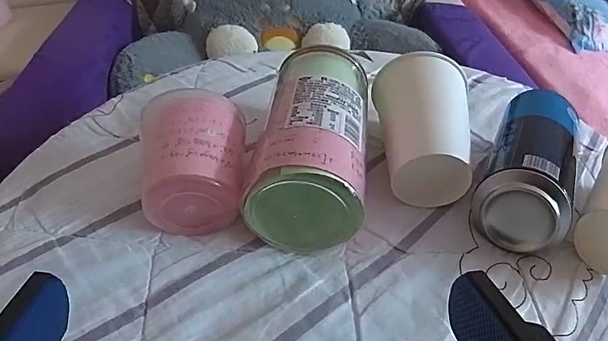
### Starting at the middle of the photo, does the path to the pink cup head towards or away from the right border?
Away from

### If x were measured leftward from the right edge, which of the pink cup and the image centre would have the higher x, the centre or the object?
The object

